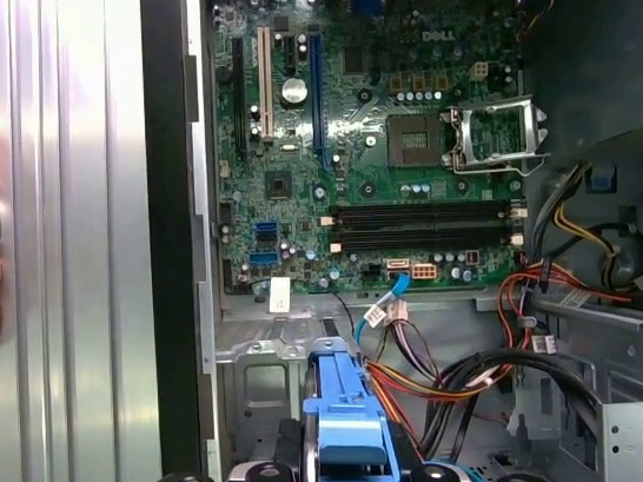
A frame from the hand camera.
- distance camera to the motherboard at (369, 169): 37.6 centimeters
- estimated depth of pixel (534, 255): 36.9 centimeters
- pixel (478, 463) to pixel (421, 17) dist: 36.9 centimeters
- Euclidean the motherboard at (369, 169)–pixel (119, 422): 29.8 centimeters
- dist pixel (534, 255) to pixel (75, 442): 40.9 centimeters
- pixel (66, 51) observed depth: 39.1 centimeters
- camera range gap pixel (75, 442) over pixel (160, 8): 16.5 centimeters
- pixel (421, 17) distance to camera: 37.9 centimeters
